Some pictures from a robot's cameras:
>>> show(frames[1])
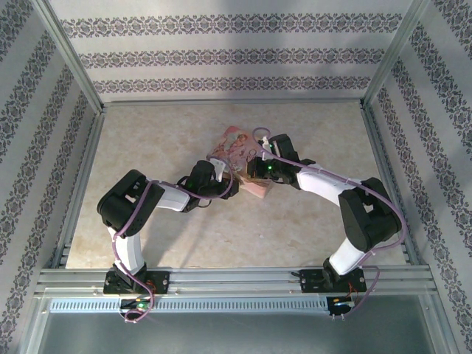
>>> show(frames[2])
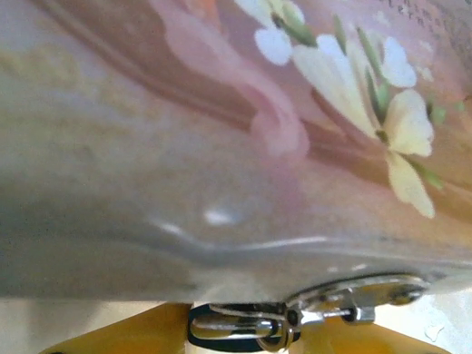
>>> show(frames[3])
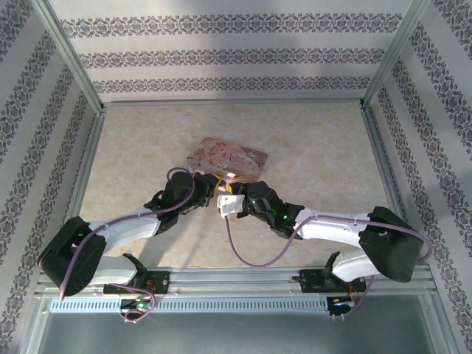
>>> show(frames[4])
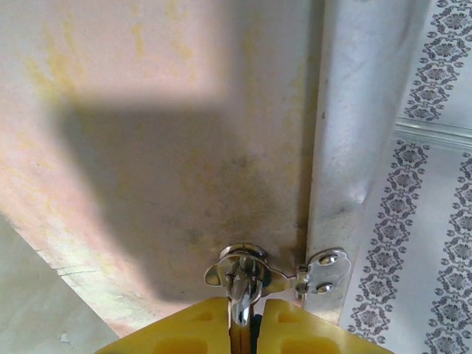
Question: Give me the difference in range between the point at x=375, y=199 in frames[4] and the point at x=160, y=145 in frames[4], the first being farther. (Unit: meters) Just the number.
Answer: 0.694

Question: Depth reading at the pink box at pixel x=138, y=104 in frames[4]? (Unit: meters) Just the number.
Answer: 0.063

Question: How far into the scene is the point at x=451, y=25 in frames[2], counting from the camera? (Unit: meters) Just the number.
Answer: 0.070

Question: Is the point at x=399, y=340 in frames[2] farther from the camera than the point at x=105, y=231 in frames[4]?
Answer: No

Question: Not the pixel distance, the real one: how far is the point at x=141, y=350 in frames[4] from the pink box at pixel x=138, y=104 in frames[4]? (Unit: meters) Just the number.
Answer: 0.045

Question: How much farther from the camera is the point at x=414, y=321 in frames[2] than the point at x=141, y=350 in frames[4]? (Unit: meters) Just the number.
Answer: 0.098

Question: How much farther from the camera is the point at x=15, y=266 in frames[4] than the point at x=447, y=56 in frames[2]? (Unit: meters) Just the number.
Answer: 0.107

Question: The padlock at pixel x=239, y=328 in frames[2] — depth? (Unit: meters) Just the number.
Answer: 0.077

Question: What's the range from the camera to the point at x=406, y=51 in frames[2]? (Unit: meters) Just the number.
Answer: 0.062

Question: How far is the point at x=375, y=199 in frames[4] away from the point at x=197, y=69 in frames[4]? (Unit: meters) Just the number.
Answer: 0.772

